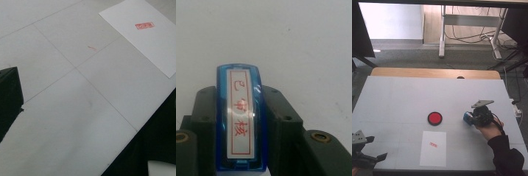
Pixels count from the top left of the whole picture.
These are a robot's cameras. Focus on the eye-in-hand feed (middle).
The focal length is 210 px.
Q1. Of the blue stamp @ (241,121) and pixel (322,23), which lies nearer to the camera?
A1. blue stamp @ (241,121)

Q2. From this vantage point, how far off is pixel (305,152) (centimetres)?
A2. 7.1

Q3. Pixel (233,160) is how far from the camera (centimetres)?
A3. 8.3

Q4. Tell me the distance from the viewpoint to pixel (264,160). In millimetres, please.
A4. 86

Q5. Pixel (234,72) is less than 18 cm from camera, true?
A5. Yep

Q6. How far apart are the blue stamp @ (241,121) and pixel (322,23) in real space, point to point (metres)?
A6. 0.147

